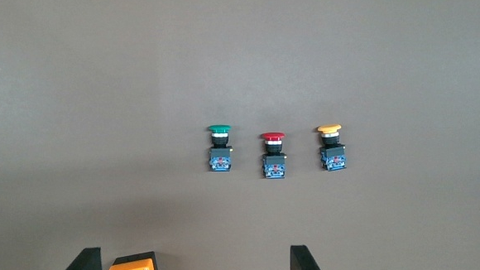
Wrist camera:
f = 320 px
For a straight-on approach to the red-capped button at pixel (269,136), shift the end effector 10.4 centimeters to the right and 1.4 centimeters up.
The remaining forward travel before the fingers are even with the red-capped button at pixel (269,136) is 38.8 centimeters.
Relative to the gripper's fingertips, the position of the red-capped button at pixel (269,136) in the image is higher.
